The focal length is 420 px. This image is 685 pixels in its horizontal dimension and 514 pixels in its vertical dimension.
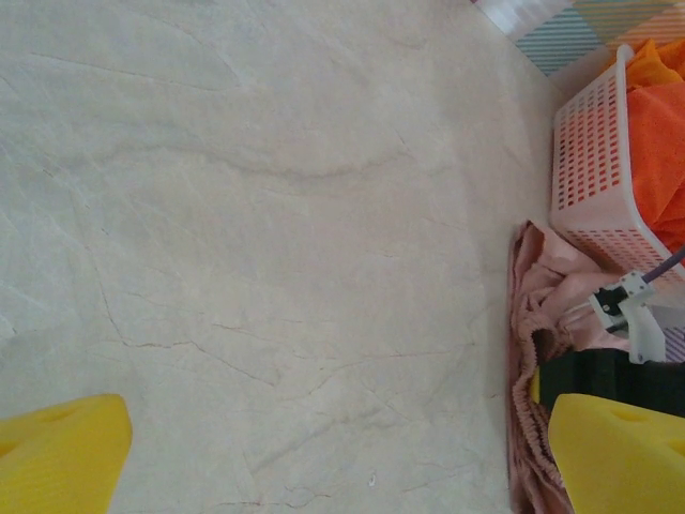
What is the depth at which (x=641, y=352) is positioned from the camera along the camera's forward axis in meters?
0.34

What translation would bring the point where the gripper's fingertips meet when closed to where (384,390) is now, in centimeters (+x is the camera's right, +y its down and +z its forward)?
(3.6, 6.4, 22.4)

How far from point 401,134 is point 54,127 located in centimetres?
27.2

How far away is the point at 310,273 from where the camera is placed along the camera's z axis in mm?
296

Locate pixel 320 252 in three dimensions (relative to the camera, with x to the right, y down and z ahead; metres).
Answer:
(-0.011, -0.005, 0.305)

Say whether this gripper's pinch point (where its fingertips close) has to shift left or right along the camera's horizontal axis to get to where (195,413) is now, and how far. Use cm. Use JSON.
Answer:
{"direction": "left", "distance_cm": 7.9}

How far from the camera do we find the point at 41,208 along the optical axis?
207mm

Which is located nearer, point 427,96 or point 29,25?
point 29,25

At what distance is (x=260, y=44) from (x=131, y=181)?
149 mm

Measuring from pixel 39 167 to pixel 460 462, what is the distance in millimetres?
362

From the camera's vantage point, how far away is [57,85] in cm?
22.2

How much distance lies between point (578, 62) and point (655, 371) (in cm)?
45.0

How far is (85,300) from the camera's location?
21.1 cm

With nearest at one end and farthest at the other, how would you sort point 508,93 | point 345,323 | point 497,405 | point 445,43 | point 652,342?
point 345,323
point 652,342
point 497,405
point 445,43
point 508,93

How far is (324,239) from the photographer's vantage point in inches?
12.19

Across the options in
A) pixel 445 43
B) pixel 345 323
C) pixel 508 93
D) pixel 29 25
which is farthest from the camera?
pixel 508 93

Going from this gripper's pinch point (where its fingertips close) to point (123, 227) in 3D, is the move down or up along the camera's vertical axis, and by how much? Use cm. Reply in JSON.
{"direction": "up", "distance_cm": 5.2}

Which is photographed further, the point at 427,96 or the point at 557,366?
the point at 427,96

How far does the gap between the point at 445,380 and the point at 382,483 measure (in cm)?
10.2

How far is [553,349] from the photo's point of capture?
16.34 inches

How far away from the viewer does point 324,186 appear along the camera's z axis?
1.047 ft

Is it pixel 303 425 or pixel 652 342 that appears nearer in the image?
pixel 303 425

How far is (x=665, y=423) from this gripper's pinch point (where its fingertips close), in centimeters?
6.1

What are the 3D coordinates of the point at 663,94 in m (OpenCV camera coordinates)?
(0.362, -0.181, 0.461)

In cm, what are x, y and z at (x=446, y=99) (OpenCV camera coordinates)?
(11.7, -16.9, 44.3)

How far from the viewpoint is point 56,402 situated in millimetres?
196

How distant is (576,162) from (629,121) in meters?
0.07
